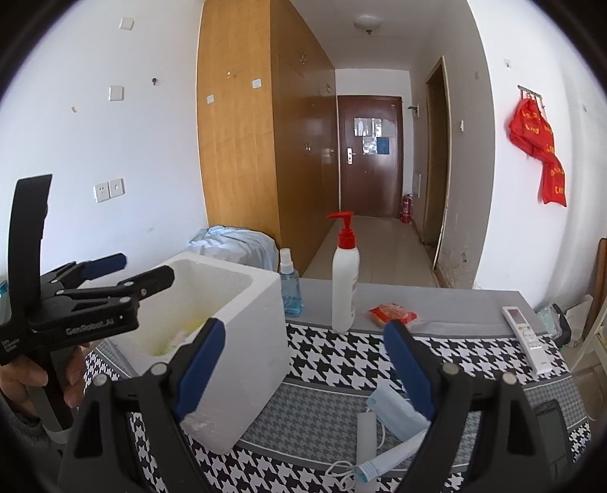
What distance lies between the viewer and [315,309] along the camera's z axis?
0.447 metres

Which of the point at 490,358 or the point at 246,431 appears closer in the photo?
the point at 246,431

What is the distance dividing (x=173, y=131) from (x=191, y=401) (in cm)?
157.2

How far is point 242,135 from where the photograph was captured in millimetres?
1285

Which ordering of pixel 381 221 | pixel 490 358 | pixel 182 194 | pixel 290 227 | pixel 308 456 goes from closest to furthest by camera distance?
pixel 308 456
pixel 490 358
pixel 182 194
pixel 290 227
pixel 381 221

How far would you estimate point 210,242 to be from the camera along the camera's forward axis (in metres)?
1.456

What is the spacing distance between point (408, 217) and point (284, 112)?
2.679 meters

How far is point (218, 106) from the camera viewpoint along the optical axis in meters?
1.226

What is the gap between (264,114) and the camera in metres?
1.193

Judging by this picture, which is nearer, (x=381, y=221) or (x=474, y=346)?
(x=474, y=346)

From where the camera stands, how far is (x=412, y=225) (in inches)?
125.60

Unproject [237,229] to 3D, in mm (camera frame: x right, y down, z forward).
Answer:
(-450, -194, 1536)

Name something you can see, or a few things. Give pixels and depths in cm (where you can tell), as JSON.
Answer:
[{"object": "box", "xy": [242, 334], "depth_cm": 19.7}, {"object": "white pump bottle", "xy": [344, 280], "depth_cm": 34.0}, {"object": "checked cloth", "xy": [333, 360], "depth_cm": 32.7}, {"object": "remote", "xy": [524, 337]}, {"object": "red packet", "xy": [393, 314]}, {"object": "small spray bottle", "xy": [290, 288], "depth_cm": 41.4}]

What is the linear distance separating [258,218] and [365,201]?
2604mm

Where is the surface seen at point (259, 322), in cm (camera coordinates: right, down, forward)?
(-4.4, 6.3, 22.0)

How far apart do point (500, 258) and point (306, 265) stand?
1.620m

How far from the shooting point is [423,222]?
256.1 centimetres

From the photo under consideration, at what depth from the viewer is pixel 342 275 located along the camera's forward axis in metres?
0.338
